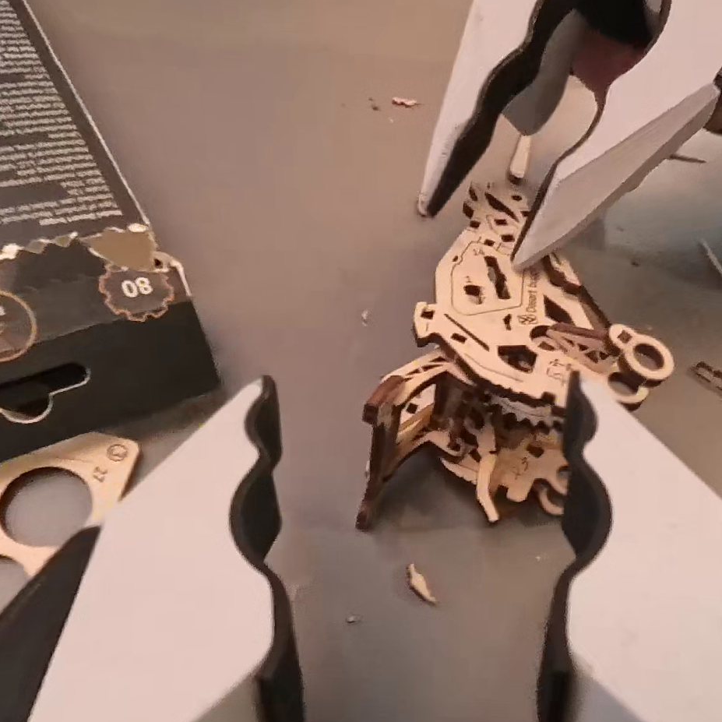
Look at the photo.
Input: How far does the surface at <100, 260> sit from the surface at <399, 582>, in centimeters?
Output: 11.8cm
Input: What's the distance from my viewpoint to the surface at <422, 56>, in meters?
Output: 0.299m
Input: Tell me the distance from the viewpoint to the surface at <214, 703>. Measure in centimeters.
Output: 6.3cm
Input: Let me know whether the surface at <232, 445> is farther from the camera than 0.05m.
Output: Yes
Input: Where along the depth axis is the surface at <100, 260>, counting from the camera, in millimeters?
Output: 175mm
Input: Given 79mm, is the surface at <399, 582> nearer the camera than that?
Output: No
